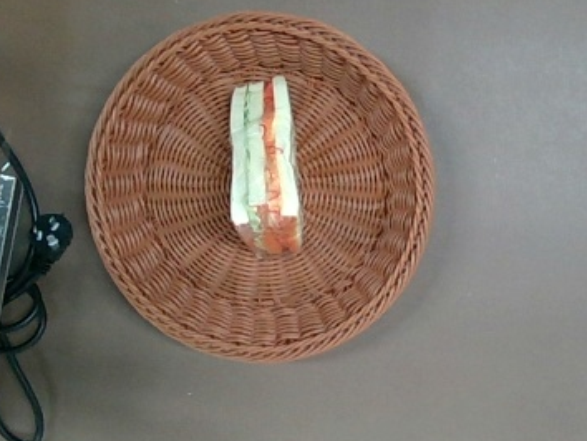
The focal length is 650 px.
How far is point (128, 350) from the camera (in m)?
0.609
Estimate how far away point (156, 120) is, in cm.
55.8
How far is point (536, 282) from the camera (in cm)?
60.9
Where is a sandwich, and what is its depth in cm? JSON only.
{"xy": [264, 164], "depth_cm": 48.9}
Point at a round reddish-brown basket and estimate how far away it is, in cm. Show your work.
Position in the image: (176, 272)
Endpoints: (89, 153), (430, 221)
Size in the image = √((430 - 89)² + (221 - 153)²) = 348 px
True size ≈ 28.9 cm
Distance = focal length × true size / size in the image = 650 × 28.9 / 348 = 54.0 cm
